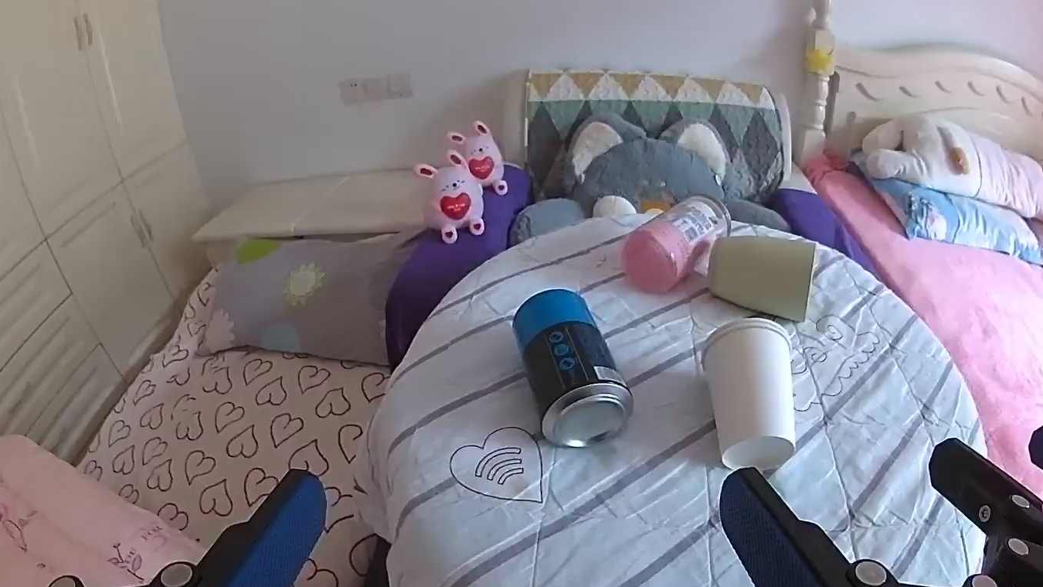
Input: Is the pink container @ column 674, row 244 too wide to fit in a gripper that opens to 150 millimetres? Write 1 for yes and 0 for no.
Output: 0
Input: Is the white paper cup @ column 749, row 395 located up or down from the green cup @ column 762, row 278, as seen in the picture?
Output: down
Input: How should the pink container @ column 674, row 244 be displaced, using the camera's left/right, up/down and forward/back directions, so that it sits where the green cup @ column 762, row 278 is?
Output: 79 millimetres to the right, 34 millimetres down and 34 millimetres back
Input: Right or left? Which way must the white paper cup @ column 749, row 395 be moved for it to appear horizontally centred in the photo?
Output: left
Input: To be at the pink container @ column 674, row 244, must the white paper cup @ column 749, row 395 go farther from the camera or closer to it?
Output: farther
